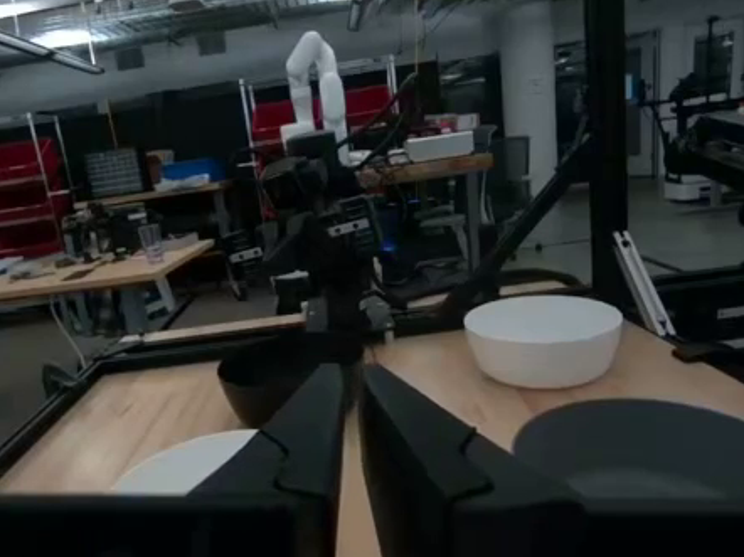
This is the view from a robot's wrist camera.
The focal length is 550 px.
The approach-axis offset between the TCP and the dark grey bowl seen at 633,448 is 23.6 cm.
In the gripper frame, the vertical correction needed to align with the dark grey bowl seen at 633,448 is 18.0 cm down.
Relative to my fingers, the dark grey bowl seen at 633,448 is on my right.
